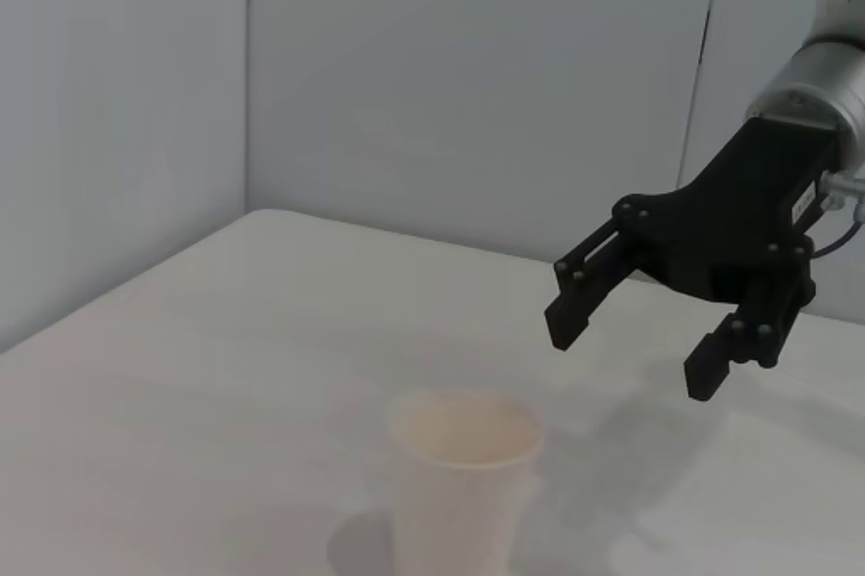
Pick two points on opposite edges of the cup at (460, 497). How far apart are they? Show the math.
Real span ≈ 6.2 cm
Opposite edges: (393, 497), (531, 497)
Apparent span = 531 − 393 = 138 px
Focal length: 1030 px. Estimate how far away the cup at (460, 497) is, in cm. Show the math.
Depth = focal length × real span ÷ apparent span = 1030 × 6.2 ÷ 138 = 46.3 cm
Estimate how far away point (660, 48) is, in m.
0.862
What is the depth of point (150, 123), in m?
0.773
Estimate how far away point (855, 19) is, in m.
0.474
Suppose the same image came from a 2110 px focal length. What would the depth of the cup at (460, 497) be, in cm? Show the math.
Depth = focal length × real span ÷ apparent span = 2110 × 6.2 ÷ 138 = 94.8 cm
